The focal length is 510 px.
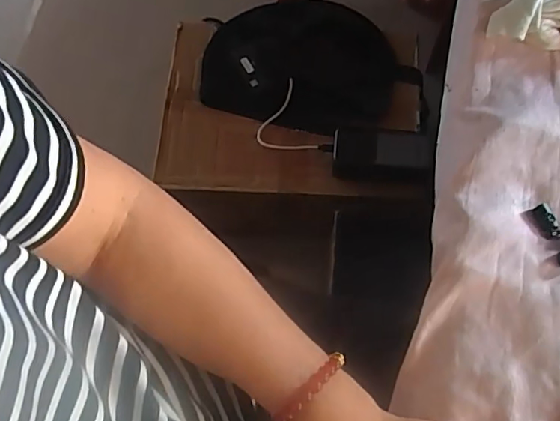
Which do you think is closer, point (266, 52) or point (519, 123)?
point (519, 123)

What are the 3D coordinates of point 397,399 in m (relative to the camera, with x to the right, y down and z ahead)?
(0.085, 0.137, 0.367)

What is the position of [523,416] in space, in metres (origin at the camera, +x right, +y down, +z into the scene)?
(0.164, 0.138, 0.334)

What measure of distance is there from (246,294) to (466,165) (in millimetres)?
200

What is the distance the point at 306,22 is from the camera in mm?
742

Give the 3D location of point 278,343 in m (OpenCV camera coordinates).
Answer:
(-0.001, 0.081, 0.313)

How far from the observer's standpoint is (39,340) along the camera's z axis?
239 mm

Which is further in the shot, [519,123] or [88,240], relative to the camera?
[519,123]

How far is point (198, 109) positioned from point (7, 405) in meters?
0.590

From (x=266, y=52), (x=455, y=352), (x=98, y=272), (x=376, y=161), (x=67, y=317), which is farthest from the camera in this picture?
(x=266, y=52)

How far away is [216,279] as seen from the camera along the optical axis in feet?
1.043

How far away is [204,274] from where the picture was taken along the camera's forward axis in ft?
1.037

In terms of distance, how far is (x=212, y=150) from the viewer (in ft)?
2.425

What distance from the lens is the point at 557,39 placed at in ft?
1.395

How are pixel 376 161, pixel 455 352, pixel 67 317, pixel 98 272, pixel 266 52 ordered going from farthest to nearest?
pixel 266 52, pixel 376 161, pixel 455 352, pixel 98 272, pixel 67 317

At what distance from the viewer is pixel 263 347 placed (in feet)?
1.020

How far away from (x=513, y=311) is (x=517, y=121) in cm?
14.9

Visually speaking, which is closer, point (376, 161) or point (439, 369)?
point (439, 369)

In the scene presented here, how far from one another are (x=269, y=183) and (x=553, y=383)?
0.457 meters

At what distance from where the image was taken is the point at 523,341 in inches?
13.80

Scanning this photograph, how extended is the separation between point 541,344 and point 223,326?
0.221 metres

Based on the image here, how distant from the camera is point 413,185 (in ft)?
2.255

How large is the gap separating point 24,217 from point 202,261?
106 millimetres
